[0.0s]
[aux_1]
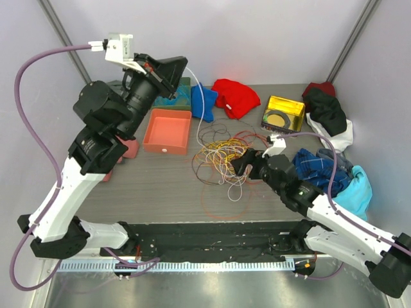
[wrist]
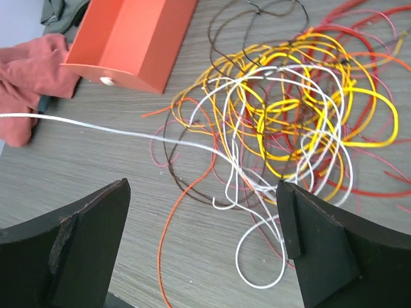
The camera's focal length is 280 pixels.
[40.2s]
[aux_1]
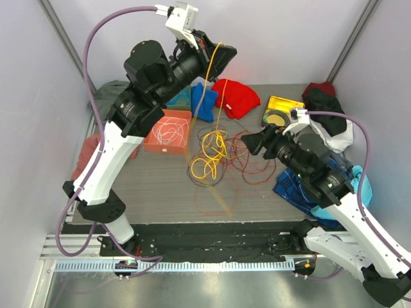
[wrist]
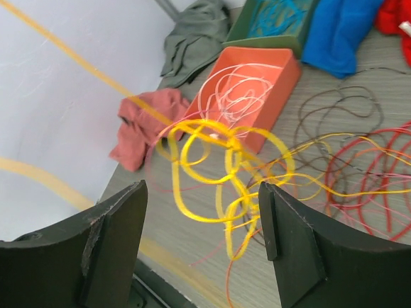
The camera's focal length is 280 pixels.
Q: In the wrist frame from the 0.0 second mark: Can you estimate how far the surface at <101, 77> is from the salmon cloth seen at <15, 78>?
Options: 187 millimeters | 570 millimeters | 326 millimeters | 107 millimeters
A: 187 millimeters
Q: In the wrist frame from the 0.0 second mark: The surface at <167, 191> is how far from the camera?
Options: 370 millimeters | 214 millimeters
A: 370 millimeters
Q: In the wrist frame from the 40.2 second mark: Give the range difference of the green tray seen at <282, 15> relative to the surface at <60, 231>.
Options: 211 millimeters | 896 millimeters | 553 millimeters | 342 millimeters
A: 553 millimeters
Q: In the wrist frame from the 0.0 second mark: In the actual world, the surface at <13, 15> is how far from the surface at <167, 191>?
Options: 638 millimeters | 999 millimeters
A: 638 millimeters
